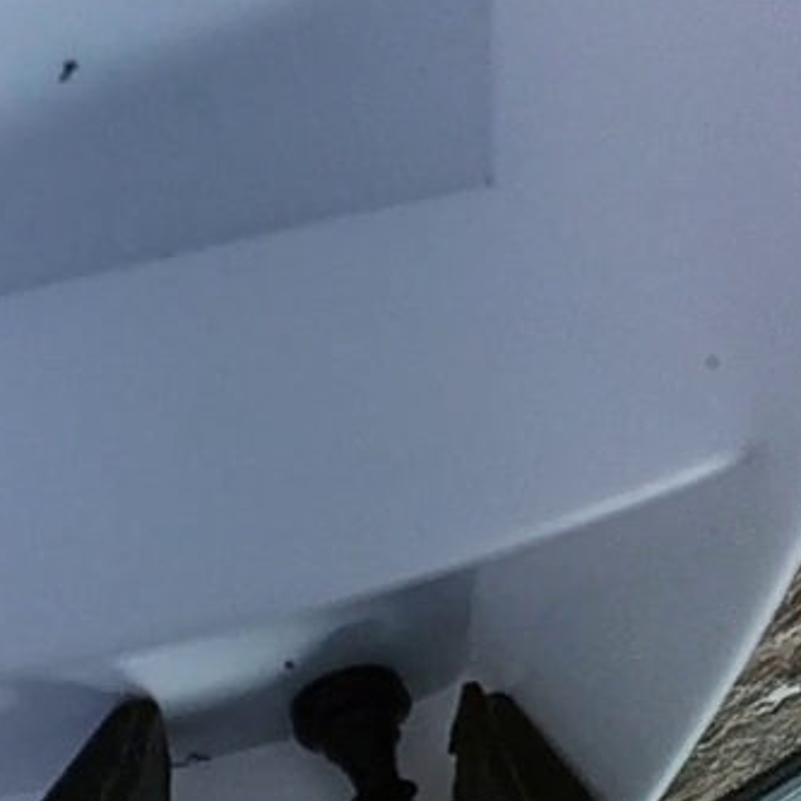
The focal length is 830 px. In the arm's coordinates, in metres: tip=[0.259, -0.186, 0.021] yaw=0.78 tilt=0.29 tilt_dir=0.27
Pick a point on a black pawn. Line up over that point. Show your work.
Black pawn: at (347, 715)
Going straight down, the gripper lands at: (312, 737)
Gap right in the picture ≈ 0.004 m
Gap up in the picture ≈ 0.006 m
Picture right, in the arm's axes = (cos(yaw), sin(yaw)) = (cos(0.78), sin(0.78)) = (0.711, 0.703)
Picture up, in the arm's axes = (-sin(yaw), cos(yaw)) = (-0.703, 0.711)
Move = gap right × picture right + gap up × picture up = 0.004 × (0.711, 0.703) + 0.006 × (-0.703, 0.711) = (-0.001, 0.007) m
New position = tip + move = (0.259, -0.186) + (-0.001, 0.007) = (0.258, -0.179) m
Length of the move = √((-0.001)² + 0.007²) = 0.007 m
Lined up before the move (within 0.02 m)? 0.007 < 0.02, so yes
